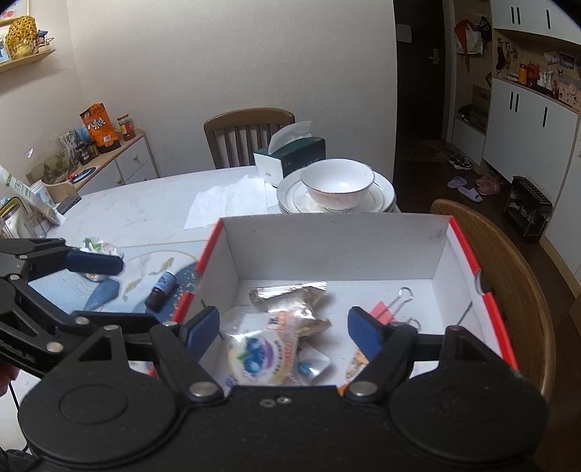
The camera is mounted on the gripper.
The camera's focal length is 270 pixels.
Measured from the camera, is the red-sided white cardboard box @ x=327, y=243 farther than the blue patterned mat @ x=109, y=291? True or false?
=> false
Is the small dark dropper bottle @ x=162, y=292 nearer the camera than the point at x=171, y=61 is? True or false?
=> true
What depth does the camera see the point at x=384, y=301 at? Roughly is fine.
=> 32 centimeters
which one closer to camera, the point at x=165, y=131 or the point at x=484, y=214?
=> the point at x=165, y=131
